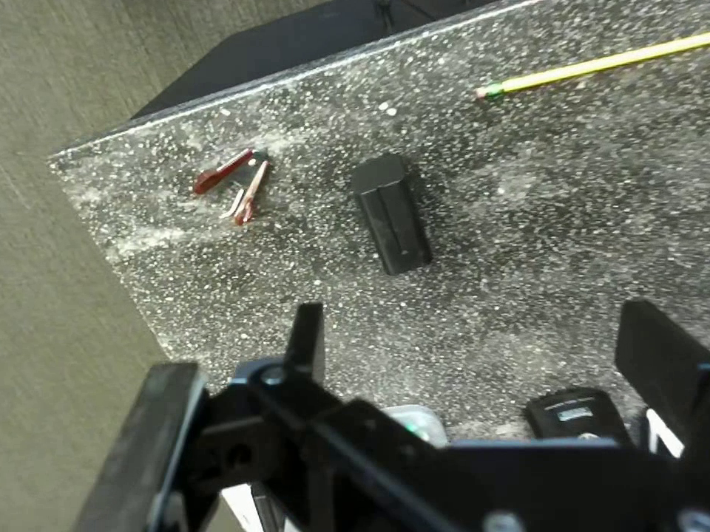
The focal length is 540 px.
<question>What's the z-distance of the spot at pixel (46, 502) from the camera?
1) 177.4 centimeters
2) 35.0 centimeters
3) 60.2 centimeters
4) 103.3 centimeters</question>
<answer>1</answer>
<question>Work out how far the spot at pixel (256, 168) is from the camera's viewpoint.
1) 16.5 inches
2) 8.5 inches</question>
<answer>1</answer>
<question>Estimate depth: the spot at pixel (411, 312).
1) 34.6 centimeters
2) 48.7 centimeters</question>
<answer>2</answer>
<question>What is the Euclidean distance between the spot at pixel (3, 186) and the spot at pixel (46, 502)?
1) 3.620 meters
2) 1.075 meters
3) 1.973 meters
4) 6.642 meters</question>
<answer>2</answer>
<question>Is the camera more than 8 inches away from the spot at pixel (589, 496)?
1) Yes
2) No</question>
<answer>2</answer>
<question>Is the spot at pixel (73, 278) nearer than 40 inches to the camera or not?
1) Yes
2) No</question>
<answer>2</answer>
